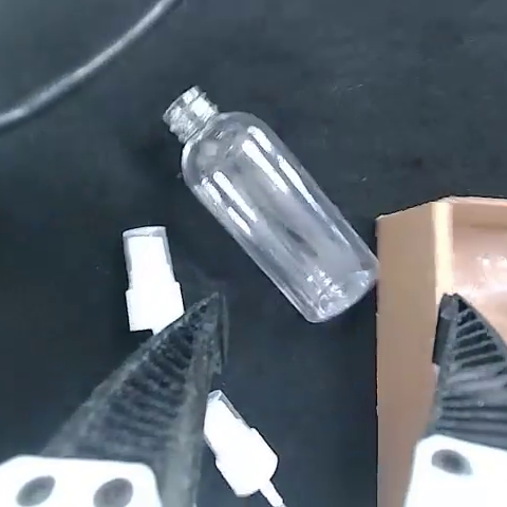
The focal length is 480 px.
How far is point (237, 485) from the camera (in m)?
0.207
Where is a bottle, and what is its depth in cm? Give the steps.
Location: (243, 173)
Opposite edges: (178, 100), (356, 301)
Apparent size = √((356 − 178)² + (301 − 100)²) = 268 px
Physical size ≈ 11.4 cm
Depth = focal length × physical size ÷ apparent size = 480 × 11.4 ÷ 268 = 20.4 cm
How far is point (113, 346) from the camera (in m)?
0.209
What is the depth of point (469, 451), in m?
0.077
